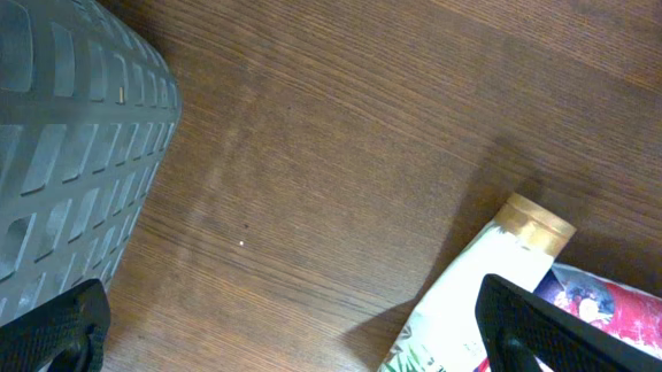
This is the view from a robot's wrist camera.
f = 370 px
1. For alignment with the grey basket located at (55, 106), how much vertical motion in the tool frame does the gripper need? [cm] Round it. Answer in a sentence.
For the arm to point straight at the grey basket, its up/down shift in the gripper's own frame is 4 centimetres up.
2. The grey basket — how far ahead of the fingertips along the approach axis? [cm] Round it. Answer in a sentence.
Measured along the approach axis, the fingertips are short of the grey basket by 5 centimetres.
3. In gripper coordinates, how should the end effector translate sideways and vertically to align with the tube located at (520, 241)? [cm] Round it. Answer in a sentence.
The alignment correction needed for the tube located at (520, 241) in the gripper frame is 16 centimetres right and 9 centimetres down.
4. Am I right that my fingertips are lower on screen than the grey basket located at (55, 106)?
Yes.
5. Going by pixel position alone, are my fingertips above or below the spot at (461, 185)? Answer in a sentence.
In the picture, the fingertips are below the spot at (461, 185).
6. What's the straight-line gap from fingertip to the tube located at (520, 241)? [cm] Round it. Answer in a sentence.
The straight-line distance between the gripper tips and the tube located at (520, 241) is 24 centimetres.
